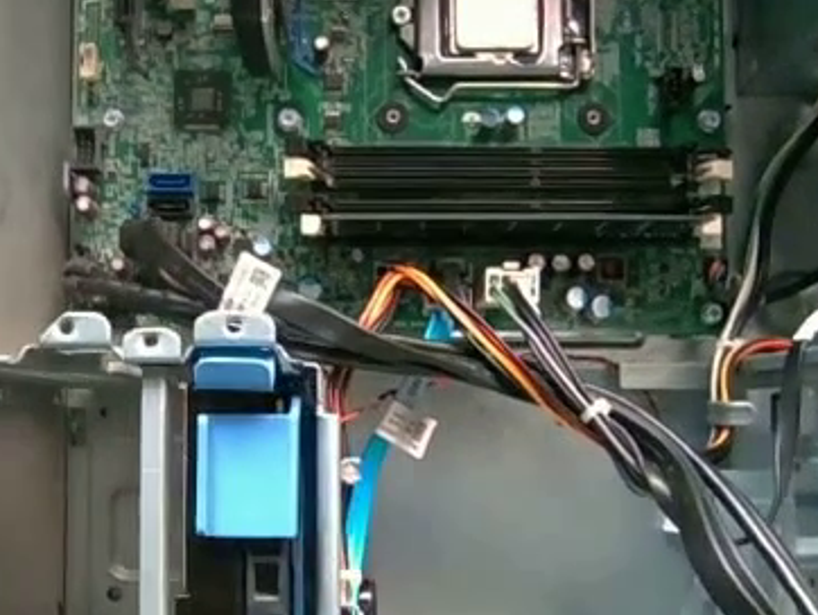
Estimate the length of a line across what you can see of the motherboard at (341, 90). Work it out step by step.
Physical span ~ 24.4 cm
Endpoints: (75, 90), (726, 90)
Span in the image = 726 - 75 = 651 px
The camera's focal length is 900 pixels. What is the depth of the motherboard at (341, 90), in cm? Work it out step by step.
Depth = focal length * physical span / span in the image = 900 * 24.4 / 651 = 33.7 cm
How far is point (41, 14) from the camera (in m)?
0.30
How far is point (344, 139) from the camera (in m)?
0.33
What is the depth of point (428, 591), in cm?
34.9
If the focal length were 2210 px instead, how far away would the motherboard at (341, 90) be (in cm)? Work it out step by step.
Depth = focal length * physical span / span in the image = 2210 * 24.4 / 651 = 82.8 cm
